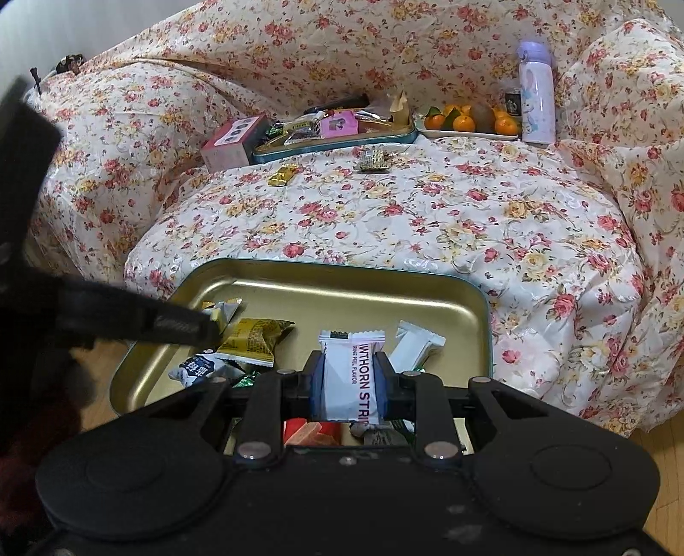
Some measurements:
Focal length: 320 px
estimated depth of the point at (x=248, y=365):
25 cm
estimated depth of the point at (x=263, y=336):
25 cm
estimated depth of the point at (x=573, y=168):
38 cm
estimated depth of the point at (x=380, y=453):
6 cm
